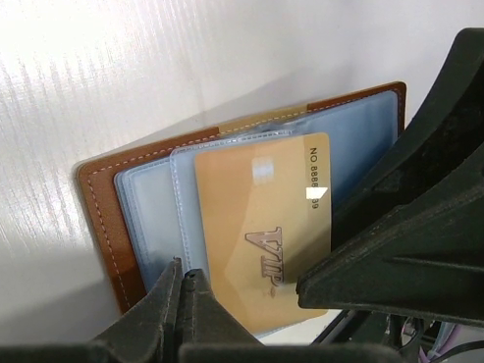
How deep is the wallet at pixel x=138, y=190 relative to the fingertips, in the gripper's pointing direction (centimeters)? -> 1.6 cm.
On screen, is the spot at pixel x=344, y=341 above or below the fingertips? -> Below.
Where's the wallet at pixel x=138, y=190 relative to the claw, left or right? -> Left.
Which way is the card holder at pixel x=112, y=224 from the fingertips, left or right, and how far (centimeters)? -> Left 2.7 cm.
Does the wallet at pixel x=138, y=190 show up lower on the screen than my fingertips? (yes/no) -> No.
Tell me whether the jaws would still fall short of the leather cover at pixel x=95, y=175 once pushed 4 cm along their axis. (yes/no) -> No.
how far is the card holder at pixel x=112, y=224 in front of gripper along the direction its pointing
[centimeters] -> 0.7 cm.
